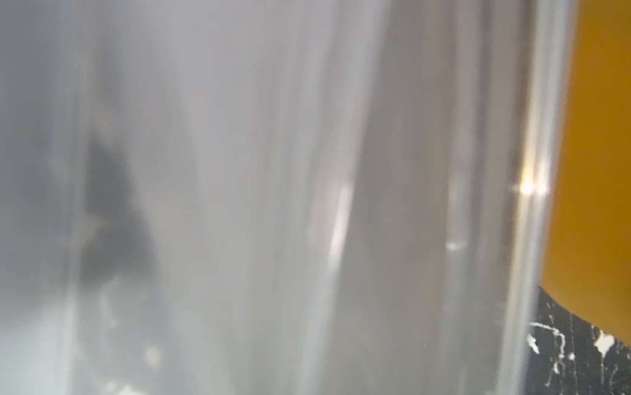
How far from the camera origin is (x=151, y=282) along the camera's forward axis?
0.436ft

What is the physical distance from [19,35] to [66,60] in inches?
0.53

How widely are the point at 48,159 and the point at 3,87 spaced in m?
0.022

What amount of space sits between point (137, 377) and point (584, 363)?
205 mm

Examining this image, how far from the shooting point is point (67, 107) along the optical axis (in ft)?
0.377

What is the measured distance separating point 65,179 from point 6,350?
0.180 ft

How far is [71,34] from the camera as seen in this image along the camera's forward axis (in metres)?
0.112

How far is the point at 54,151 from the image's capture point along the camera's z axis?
11.6cm

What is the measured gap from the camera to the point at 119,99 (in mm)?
120

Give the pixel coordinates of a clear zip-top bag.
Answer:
(396, 151)

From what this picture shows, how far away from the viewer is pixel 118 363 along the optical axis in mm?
133

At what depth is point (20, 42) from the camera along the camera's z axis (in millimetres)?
108

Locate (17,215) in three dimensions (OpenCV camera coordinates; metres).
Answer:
(-0.092, 0.005, 0.115)

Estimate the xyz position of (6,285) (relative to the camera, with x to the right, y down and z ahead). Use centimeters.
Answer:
(-9.7, 2.6, 11.7)

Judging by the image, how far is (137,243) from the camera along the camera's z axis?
129 mm
